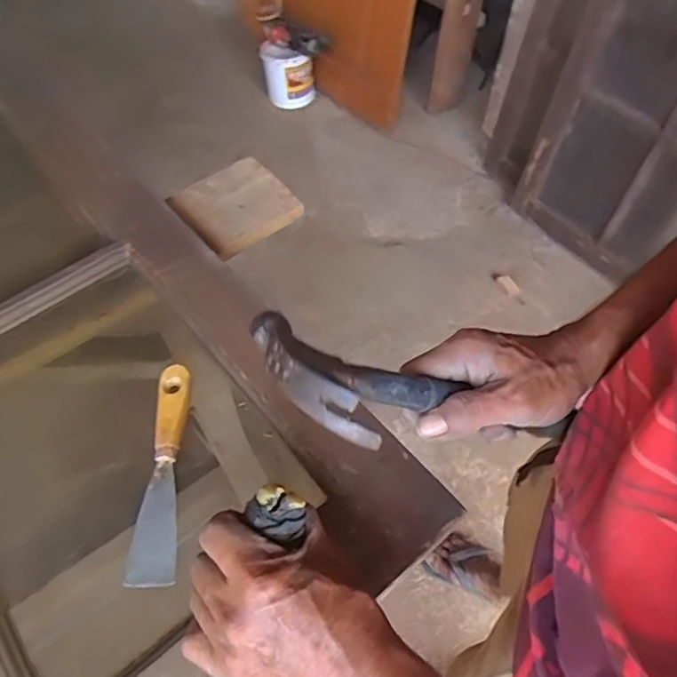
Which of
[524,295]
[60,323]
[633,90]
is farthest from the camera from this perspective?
[524,295]

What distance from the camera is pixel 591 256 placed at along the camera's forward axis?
1649 mm

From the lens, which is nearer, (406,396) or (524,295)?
(406,396)

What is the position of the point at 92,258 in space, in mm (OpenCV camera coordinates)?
(-241, -79, 540)

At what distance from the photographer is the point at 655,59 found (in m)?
1.30

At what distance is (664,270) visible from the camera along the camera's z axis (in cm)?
36.5

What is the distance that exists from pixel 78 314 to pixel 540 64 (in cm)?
153.2

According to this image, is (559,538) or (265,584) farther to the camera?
(559,538)

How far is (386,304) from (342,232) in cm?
29.0

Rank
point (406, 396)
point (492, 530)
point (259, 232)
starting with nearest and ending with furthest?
point (406, 396), point (259, 232), point (492, 530)

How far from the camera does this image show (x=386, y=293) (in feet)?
5.23

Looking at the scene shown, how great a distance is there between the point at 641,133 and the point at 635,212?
0.22m

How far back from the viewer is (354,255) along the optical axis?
1.66 m

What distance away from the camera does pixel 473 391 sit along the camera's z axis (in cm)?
35.5

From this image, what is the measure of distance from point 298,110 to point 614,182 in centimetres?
120.0

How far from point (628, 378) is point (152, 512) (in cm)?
34.1

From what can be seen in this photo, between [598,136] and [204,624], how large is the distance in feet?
5.32

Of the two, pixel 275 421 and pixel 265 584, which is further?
pixel 275 421

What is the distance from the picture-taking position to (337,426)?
0.937 feet

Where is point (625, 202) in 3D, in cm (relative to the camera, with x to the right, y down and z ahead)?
(77.2, -36.7, 148.5)

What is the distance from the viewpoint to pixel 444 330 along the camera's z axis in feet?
5.08

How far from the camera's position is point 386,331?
1.52 m

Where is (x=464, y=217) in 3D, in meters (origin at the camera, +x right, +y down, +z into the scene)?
(0.409, -0.395, 1.794)
